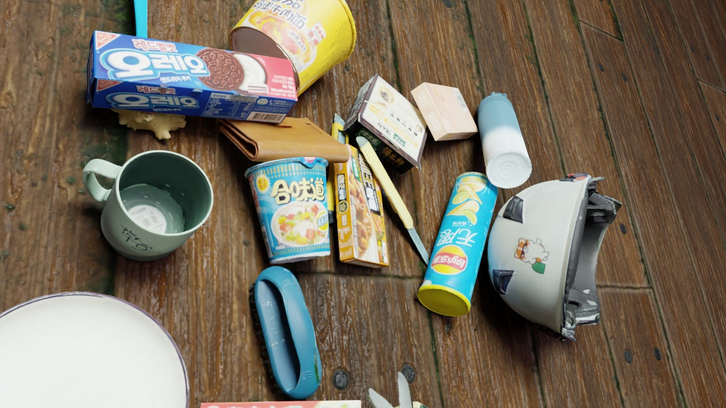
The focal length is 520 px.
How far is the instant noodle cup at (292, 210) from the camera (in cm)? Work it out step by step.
Opposite edges: (288, 158), (288, 262)
Real size across the view ≈ 12.1 cm
Size in pixels = 262 - 158 = 104 px
Depth = focal length * real size / size in pixels = 520 * 12.1 / 104 = 60.5 cm
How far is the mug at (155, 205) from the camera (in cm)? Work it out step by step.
Opposite edges: (85, 187), (212, 187)
Real size across the view ≈ 12.1 cm
Size in pixels = 212 - 85 = 127 px
Depth = focal length * real size / size in pixels = 520 * 12.1 / 127 = 49.5 cm
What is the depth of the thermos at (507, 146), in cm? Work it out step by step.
Opposite edges: (486, 97), (514, 188)
Real size across the view ≈ 15.2 cm
Size in pixels = sqrt((514 - 486)^2 + (188 - 97)^2) = 95 px
Depth = focal length * real size / size in pixels = 520 * 15.2 / 95 = 83.2 cm
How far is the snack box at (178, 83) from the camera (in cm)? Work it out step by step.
Opposite edges: (87, 69), (296, 88)
Real size across the view ≈ 22.4 cm
Size in pixels = sqrt((296 - 87)^2 + (88 - 69)^2) = 210 px
Depth = focal length * real size / size in pixels = 520 * 22.4 / 210 = 55.5 cm
